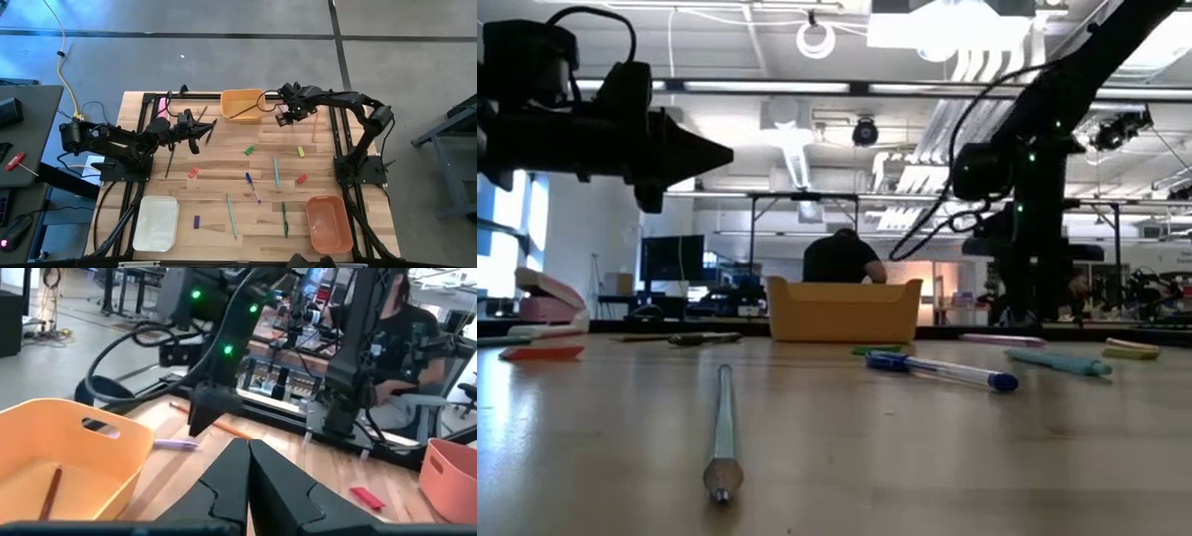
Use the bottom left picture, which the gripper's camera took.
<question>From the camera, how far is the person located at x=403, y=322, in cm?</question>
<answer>The depth is 58.2cm.</answer>
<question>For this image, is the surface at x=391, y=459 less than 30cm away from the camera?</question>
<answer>no</answer>
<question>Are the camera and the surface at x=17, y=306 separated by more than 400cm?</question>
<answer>no</answer>
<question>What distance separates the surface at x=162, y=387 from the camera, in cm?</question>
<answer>69.3cm or so.</answer>
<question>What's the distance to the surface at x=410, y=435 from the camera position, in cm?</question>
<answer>Roughly 66.5cm from the viewpoint.</answer>
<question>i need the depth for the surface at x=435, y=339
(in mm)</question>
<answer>The camera is 569mm from the surface at x=435, y=339.</answer>
